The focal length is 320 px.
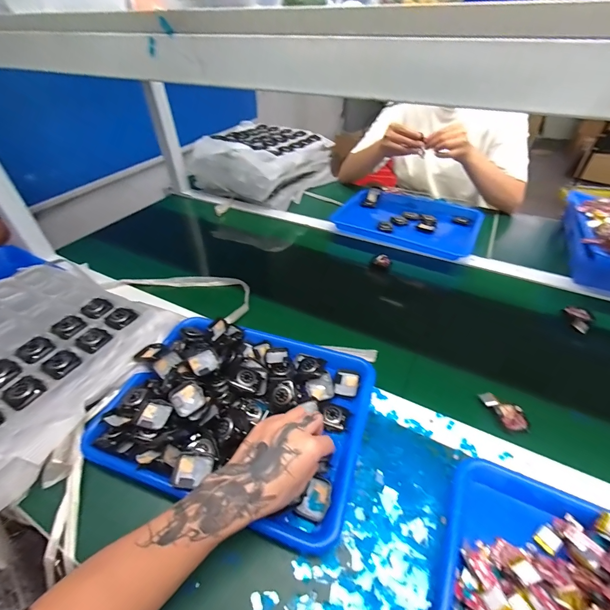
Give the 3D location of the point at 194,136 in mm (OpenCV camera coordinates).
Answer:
(-356, -543, 1039)

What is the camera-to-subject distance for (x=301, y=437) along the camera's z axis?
1.077ft

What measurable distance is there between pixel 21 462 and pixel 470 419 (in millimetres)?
555

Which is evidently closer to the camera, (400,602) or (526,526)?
(400,602)

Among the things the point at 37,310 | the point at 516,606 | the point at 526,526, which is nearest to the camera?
the point at 516,606

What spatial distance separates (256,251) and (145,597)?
109.2 cm

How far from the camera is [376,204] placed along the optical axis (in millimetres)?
888

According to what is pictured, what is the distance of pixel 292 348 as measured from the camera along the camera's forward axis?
500 mm

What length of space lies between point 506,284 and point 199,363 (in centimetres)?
69.9

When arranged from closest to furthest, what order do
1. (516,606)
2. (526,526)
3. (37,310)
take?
(516,606) → (526,526) → (37,310)

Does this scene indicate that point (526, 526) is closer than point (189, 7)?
No

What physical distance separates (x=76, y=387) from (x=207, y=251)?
0.798 m

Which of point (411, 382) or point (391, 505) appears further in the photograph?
point (411, 382)

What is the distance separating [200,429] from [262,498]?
0.457 ft

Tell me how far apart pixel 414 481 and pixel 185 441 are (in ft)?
0.915

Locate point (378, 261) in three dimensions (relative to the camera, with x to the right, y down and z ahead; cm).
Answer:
(16.1, -9.5, 70.5)

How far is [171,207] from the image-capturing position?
99.0cm

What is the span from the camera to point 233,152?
878 mm

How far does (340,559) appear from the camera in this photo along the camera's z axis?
1.090 feet

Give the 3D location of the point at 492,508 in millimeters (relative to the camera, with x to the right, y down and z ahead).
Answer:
(204, 221, 352)

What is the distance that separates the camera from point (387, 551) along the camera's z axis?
0.335 meters

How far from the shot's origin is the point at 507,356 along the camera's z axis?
0.776 m

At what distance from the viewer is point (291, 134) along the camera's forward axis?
994mm
